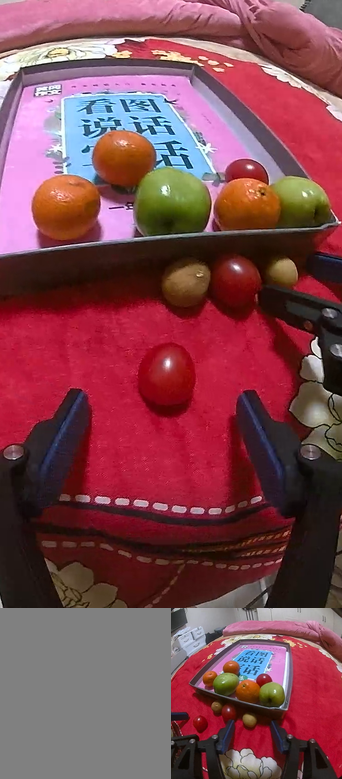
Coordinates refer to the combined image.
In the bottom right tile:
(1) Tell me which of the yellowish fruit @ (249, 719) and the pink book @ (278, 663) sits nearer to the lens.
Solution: the yellowish fruit
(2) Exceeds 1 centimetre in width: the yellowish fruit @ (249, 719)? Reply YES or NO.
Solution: YES
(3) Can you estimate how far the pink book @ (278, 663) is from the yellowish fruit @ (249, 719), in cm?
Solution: 18.0 centimetres
